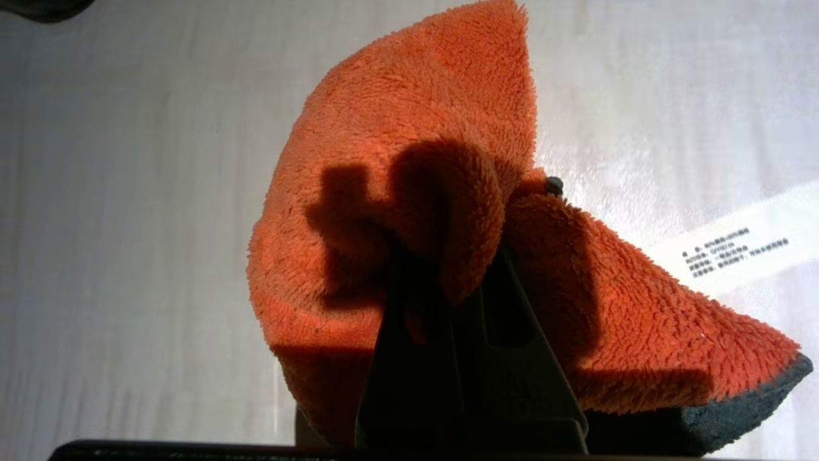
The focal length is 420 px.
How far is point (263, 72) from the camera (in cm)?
15.2
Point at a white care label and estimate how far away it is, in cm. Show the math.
Pixel: (760, 241)
Opposite edges: (731, 214), (756, 279)
Apparent size = √((756 − 731)² + (279 − 214)²) = 70 px
True size ≈ 2.0 cm
Depth = focal length × true size / apparent size = 420 × 2.0 / 70 = 12.0 cm
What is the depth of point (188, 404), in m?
0.151
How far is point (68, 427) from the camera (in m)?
0.161
